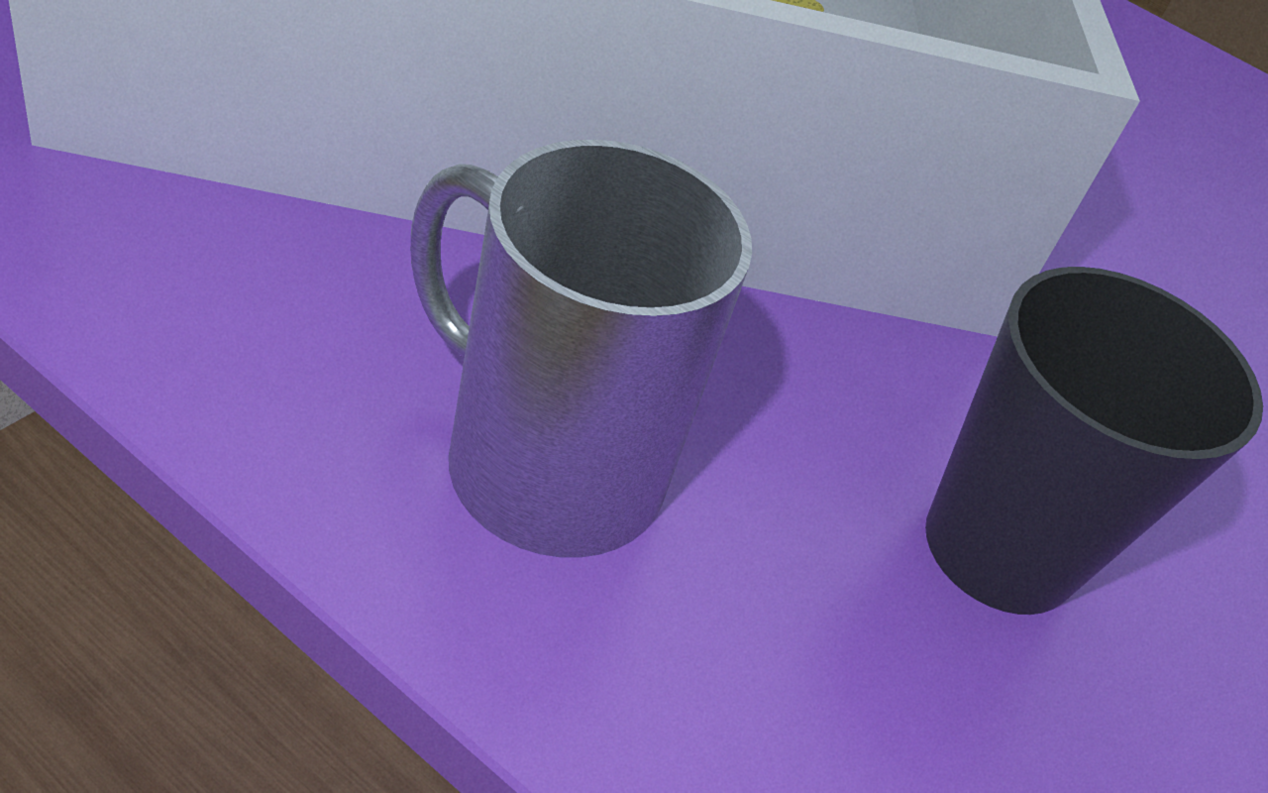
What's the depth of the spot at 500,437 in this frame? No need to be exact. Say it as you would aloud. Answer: thirty-nine centimetres
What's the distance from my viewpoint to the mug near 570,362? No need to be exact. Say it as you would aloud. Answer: thirty-five centimetres
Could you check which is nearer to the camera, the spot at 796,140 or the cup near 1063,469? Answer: the cup near 1063,469
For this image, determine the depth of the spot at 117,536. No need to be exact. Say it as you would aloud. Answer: one hundred twenty-seven centimetres
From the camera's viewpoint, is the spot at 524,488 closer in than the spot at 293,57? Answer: yes
